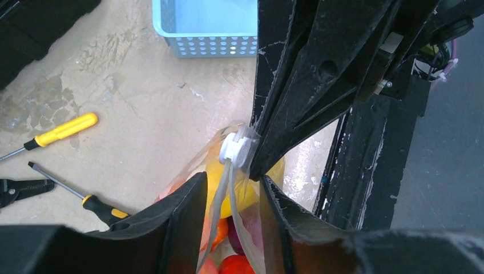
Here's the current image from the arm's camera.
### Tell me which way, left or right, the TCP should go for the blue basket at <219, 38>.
left

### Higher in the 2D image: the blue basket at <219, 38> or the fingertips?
the blue basket at <219, 38>

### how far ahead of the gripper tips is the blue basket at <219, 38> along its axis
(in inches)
9 inches

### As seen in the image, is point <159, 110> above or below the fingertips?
above

